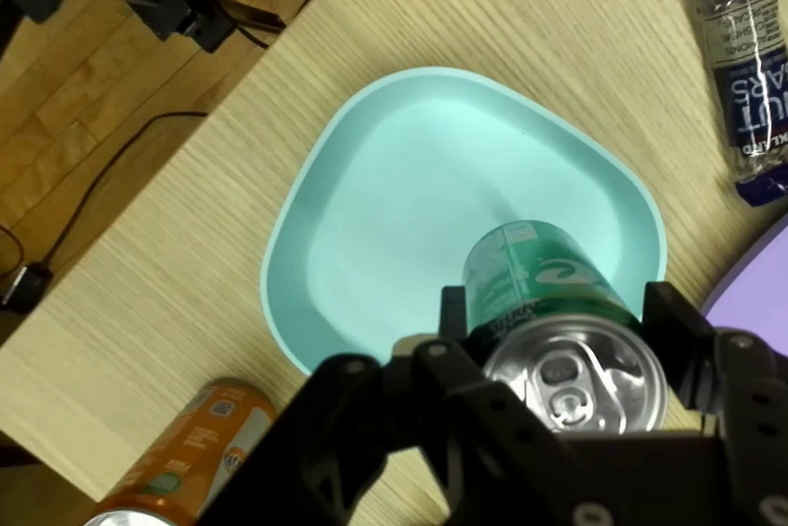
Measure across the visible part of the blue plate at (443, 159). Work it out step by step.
Physical size: about 18.3 cm
Edges: (271, 240), (630, 171)
Apparent size = sqrt((630 - 271)^2 + (240 - 171)^2) = 366 px
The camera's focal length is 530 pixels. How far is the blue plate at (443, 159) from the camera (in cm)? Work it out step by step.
Depth = focal length * physical size / apparent size = 530 * 18.3 / 366 = 26.5 cm
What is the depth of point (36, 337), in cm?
32.5
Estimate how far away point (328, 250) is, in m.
0.301
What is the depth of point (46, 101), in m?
1.011
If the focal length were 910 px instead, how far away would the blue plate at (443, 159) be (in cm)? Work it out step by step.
Depth = focal length * physical size / apparent size = 910 * 18.3 / 366 = 45.5 cm
